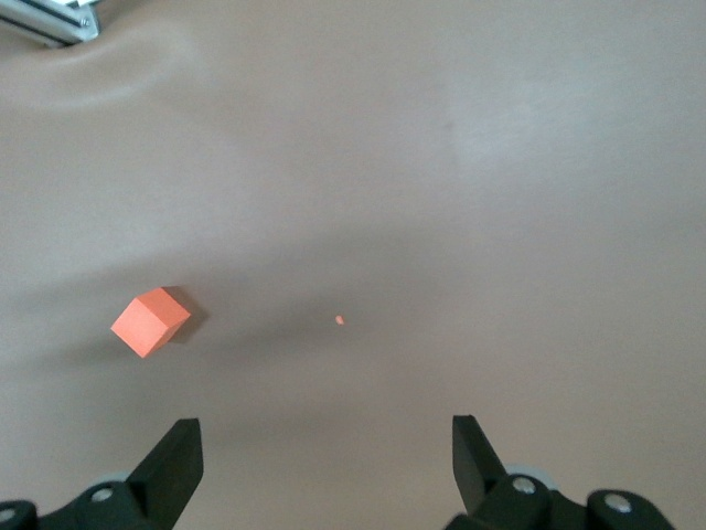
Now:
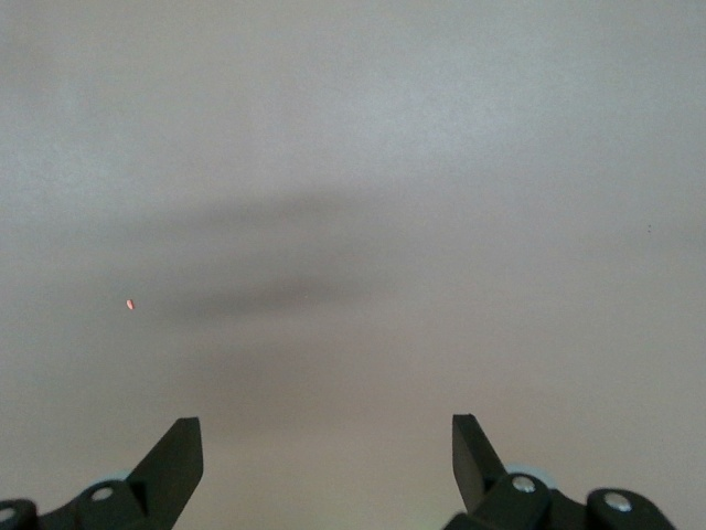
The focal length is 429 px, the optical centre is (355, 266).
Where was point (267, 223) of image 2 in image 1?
[472, 226]
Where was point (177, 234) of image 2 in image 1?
[382, 247]
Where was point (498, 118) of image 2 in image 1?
out of view
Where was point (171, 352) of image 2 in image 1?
[379, 366]
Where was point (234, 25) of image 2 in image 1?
[431, 40]
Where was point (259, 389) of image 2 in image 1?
[470, 397]
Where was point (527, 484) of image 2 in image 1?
on the gripper
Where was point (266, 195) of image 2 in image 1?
[470, 198]
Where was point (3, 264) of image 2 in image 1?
[223, 294]
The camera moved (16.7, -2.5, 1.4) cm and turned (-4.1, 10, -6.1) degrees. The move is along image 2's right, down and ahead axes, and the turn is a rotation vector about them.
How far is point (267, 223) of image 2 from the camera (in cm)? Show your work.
Same point in image 1: (472, 226)
Lens distortion: small
With the camera's turn undone = (472, 226) rotated by (4.1, -10, 6.1) degrees = (400, 205)
Parallax in x = 400 − 267 = 133 px
Pixels from centre = 400 − 355 = 45 px
Depth = (focal length × move right − pixels from centre × move ahead) / parallax = (429 × 16.7 − 45 × 1.4) / 133 = (7164.3 − 63) / 133 = 7101.3 / 133 = 53.4 cm
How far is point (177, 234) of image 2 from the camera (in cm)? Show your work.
Same point in image 1: (382, 247)
Lens distortion: small
With the camera's turn undone = (382, 247) rotated by (4.1, -10, 6.1) degrees = (310, 215)
Parallax in x = 310 − 177 = 133 px
Pixels from centre = 310 − 355 = -45 px
Depth = (focal length × move right − pixels from centre × move ahead) / parallax = (429 × 16.7 − (-45) × 1.4) / 133 = (7164.3 − (-63)) / 133 = 7227.3 / 133 = 54.3 cm
